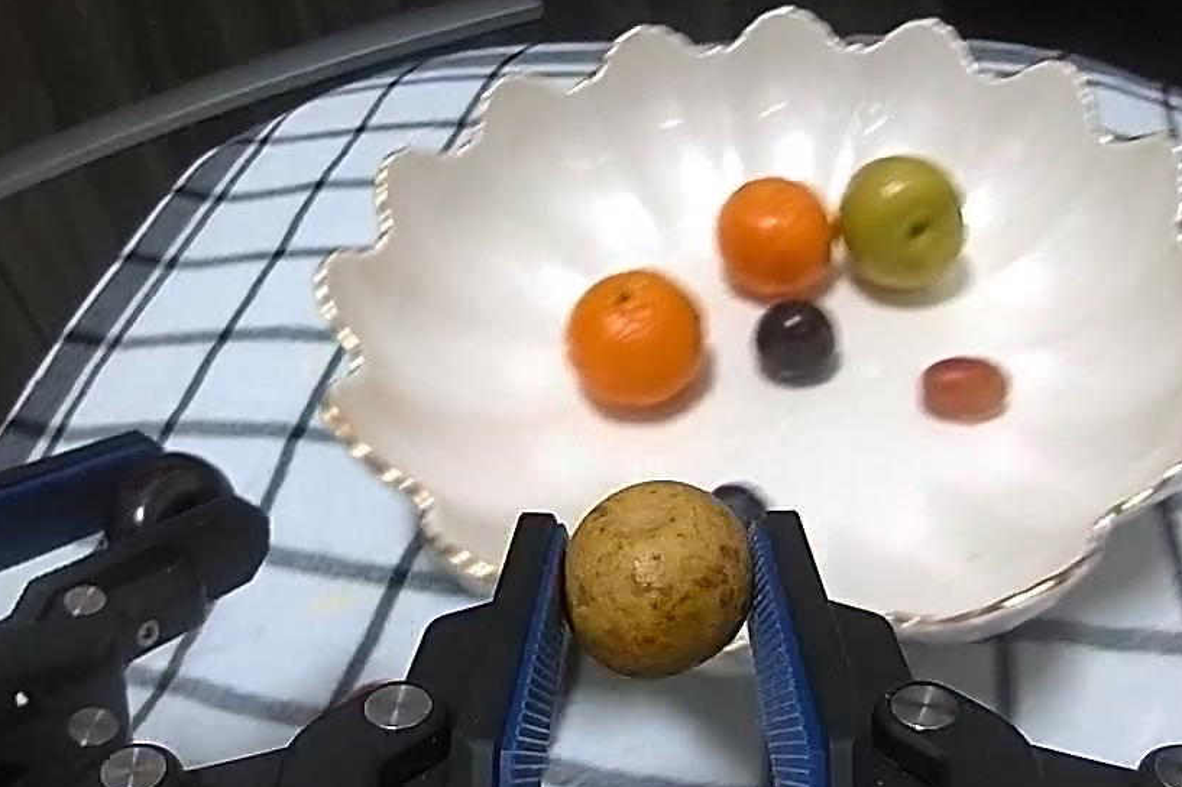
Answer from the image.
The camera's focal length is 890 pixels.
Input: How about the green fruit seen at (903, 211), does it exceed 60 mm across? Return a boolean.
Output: False
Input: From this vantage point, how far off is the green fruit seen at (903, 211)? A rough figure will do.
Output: 296 mm.
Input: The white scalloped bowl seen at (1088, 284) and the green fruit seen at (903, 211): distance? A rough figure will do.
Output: 71 mm.
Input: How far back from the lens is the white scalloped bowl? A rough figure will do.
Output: 282 mm.
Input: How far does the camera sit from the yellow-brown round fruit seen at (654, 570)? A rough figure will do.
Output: 105 mm.
